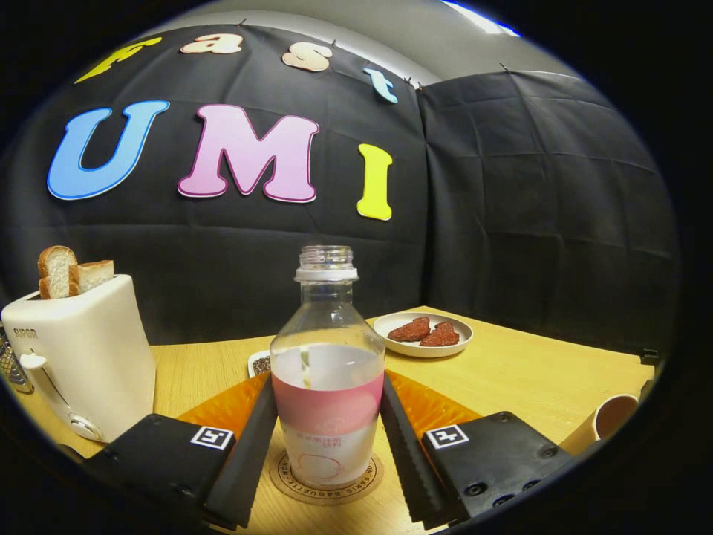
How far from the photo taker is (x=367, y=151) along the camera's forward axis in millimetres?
771

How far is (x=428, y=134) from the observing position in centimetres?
108.8

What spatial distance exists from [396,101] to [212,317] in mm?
1279

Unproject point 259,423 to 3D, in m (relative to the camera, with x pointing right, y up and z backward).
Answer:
(-0.041, -0.078, -0.080)

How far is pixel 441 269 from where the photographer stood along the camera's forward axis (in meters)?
1.052

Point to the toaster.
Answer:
(82, 356)

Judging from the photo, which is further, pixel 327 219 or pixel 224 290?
pixel 327 219

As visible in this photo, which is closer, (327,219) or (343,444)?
(343,444)

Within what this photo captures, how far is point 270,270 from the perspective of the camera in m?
0.554

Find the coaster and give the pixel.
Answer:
(327, 487)

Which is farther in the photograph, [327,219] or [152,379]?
[327,219]

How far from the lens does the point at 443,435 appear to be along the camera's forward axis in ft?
0.208

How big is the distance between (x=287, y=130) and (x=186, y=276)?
0.501 meters

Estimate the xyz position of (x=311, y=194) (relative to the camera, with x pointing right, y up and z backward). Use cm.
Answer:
(-11.7, 22.6, -62.0)

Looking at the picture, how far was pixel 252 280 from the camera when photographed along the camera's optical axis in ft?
1.712

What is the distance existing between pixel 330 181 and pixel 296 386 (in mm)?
665

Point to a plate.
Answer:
[422,343]

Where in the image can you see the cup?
(608,419)

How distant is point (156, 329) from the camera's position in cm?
36.1

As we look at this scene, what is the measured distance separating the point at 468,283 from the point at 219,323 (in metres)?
0.946

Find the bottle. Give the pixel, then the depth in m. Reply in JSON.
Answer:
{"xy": [327, 371], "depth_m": 0.099}

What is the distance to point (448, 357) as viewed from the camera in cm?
39.7
